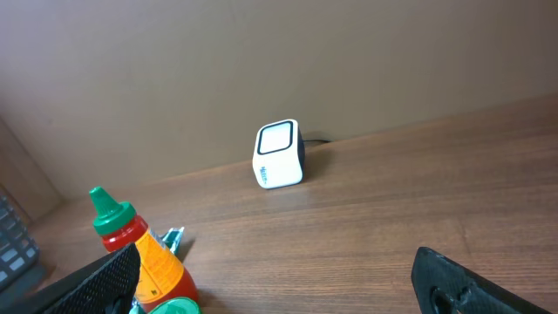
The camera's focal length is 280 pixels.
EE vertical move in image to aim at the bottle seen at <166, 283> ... down
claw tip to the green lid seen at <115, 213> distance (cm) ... 25
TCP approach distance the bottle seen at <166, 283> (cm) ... 15
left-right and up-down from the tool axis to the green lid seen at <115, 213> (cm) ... 16 to the left, 10 down
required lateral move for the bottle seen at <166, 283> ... left
